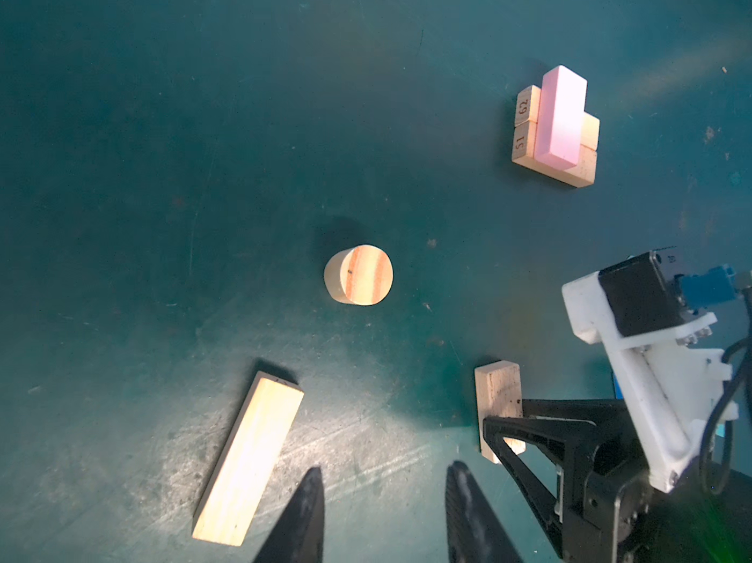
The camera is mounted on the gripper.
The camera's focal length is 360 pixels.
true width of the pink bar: 33 mm
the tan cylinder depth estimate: 185 mm
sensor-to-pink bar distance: 252 mm
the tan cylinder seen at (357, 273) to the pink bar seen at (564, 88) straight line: 197 mm
